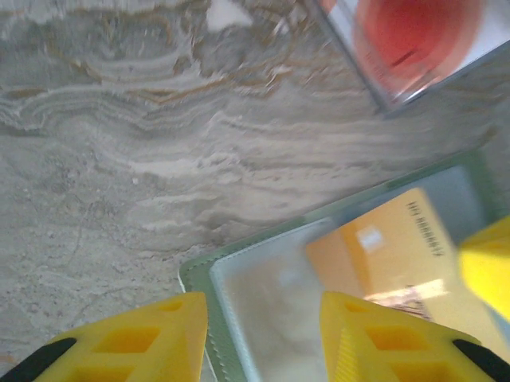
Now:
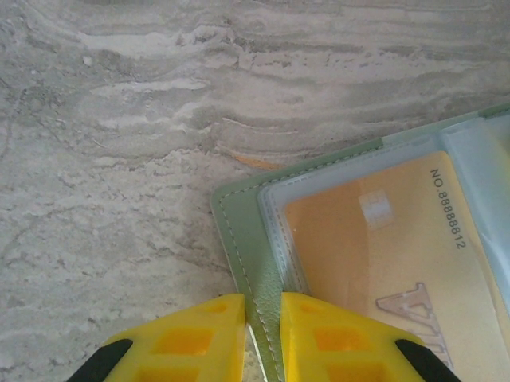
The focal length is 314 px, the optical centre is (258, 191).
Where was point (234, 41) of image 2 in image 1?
[239, 163]
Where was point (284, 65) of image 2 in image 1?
[275, 179]
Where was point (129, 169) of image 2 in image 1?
[162, 260]
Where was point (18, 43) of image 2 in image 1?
[89, 170]
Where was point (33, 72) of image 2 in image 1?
[98, 190]
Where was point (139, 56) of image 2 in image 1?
[171, 176]
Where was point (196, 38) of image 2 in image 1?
[212, 162]
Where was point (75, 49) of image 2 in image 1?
[127, 173]
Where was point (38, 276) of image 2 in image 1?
hidden
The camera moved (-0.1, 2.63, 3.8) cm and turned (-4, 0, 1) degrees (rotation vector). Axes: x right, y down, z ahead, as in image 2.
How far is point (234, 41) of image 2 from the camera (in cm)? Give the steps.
Match in image 1: (239, 163)
Lens distortion: small
Without the rotation = (239, 163) rotated by (4, 0, -1) degrees = (238, 141)
Shift in y = 141 − 41 = 100 px
Pixels from centre = 141 − 191 = -50 px
Depth = (focal length × move down − pixels from centre × move ahead) ÷ shift = (314 × 2.63 − (-50) × 3.8) ÷ 100 = (825.82 − (-190)) ÷ 100 = 1015.82 ÷ 100 = 10.2 cm
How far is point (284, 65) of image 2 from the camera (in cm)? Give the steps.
Match in image 1: (275, 179)
Lens distortion: small
Without the rotation = (275, 179) rotated by (4, 0, -1) degrees = (275, 157)
Shift in y = 157 − 65 = 92 px
Pixels from centre = 157 − 191 = -34 px
Depth = (focal length × move down − pixels from centre × move ahead) ÷ shift = (314 × 2.63 − (-34) × 3.8) ÷ 92 = (825.82 − (-129.2)) ÷ 92 = 955.02 ÷ 92 = 10.4 cm
